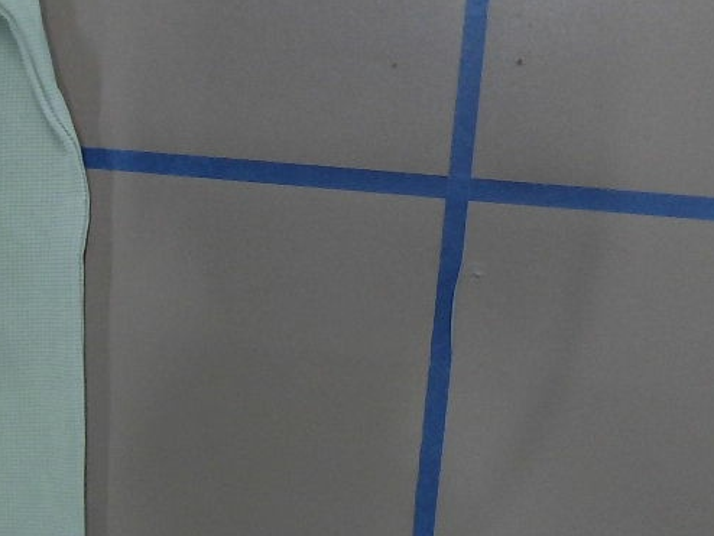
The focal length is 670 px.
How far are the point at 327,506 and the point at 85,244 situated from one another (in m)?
0.163

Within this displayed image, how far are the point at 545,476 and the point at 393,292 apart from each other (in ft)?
0.346

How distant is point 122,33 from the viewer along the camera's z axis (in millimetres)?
303

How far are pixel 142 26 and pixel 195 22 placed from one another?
0.025 metres

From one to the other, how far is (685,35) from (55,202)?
0.288m

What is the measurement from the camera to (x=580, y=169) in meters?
0.295

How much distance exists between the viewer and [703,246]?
0.960 ft

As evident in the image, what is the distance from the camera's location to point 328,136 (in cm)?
30.1

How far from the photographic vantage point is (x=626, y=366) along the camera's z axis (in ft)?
0.968

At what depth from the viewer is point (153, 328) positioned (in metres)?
0.305

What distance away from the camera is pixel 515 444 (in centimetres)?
29.8

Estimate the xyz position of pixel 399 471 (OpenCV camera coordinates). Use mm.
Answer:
(19, 92, 301)

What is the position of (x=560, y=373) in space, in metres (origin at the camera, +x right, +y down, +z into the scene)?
(0.090, 0.047, 0.297)

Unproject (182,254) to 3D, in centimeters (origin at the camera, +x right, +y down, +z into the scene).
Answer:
(-8.0, -0.6, 30.5)

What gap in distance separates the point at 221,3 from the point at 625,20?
17.8 centimetres

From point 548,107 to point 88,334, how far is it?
9.10 inches

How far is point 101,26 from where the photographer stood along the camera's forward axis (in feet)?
0.992

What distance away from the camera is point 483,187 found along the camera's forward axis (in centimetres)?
29.7
